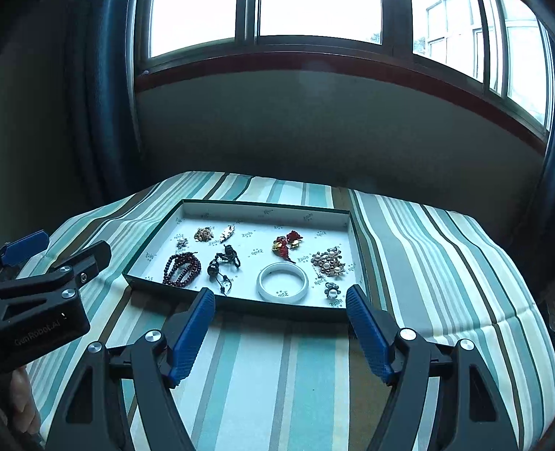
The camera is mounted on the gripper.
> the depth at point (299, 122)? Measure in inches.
approximately 28.7 inches
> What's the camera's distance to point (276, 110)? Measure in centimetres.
approximately 72.0 centimetres
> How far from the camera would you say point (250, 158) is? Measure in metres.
approximately 0.842 metres
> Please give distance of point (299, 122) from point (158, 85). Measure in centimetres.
approximately 62.5 centimetres
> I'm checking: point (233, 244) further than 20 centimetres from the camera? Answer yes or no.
yes
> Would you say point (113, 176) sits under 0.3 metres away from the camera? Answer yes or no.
no
